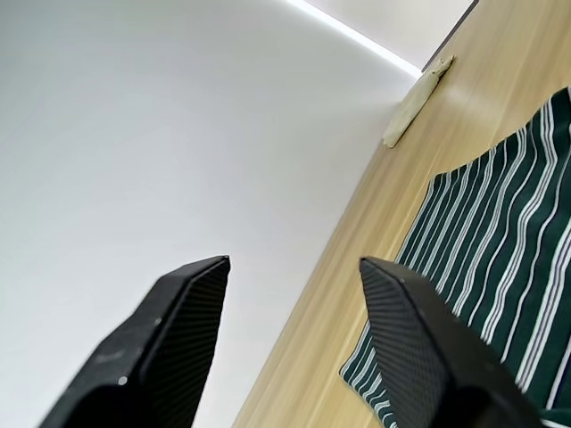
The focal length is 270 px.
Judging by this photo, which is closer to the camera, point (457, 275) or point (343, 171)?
point (457, 275)

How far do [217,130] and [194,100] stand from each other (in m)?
0.100

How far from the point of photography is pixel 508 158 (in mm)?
253

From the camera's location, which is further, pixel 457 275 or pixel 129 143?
pixel 129 143

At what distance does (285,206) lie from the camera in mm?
730

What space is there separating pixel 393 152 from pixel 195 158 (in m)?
0.495

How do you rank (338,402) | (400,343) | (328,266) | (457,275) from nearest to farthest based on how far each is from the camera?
(400,343) < (457,275) < (338,402) < (328,266)

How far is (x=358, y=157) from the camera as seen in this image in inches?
31.10

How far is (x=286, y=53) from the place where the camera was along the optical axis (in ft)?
2.575

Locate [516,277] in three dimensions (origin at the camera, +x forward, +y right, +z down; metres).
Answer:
(0.189, 0.157, 0.033)

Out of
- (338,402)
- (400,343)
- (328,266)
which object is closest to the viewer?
(400,343)

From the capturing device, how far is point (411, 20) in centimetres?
79.0

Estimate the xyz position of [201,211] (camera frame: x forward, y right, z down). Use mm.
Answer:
(688, -229, -47)

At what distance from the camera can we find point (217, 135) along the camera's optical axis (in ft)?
2.358

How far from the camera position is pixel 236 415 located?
2.137ft

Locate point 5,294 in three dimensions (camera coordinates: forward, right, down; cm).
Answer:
(59.1, -63.5, 14.4)

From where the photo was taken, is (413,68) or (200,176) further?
(413,68)

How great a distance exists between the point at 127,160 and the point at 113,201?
0.107 metres

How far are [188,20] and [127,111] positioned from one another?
0.310 meters

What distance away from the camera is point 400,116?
0.690m

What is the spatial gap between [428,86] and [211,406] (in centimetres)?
88.5

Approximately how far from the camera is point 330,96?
2.612 ft

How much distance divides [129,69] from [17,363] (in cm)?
74.2
